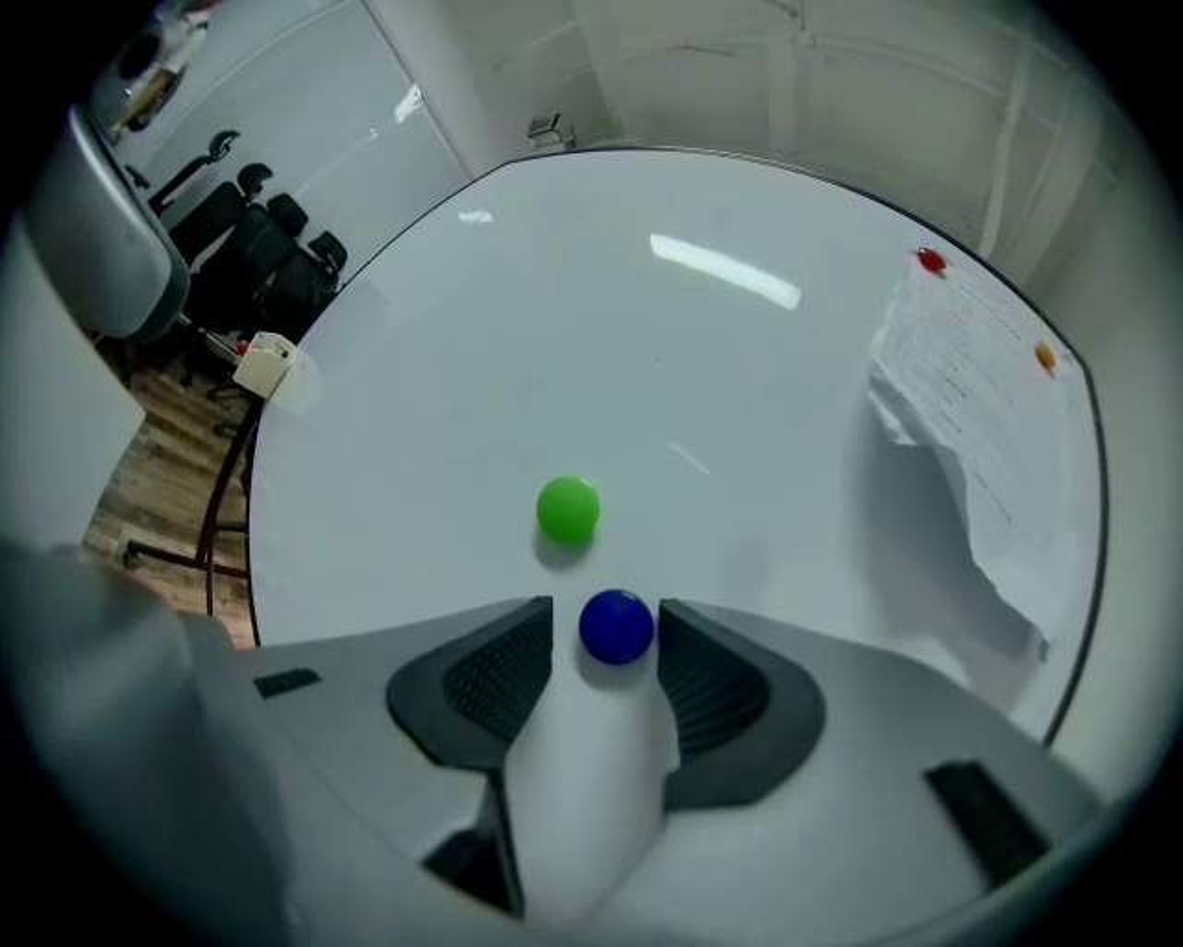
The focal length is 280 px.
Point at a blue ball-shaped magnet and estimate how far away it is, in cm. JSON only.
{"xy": [618, 627], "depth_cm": 9.2}
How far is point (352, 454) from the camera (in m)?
0.193
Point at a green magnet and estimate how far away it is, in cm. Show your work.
Pixel: (568, 511)
Edges: (568, 476), (568, 544)
Apparent span = 544 − 476 = 68 px
Actual span ≈ 3.0 cm
Distance from the camera = focal length × actual span ÷ apparent span = 280 × 3.0 ÷ 68 = 12.4 cm
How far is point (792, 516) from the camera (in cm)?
10.3
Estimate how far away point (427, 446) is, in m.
0.168
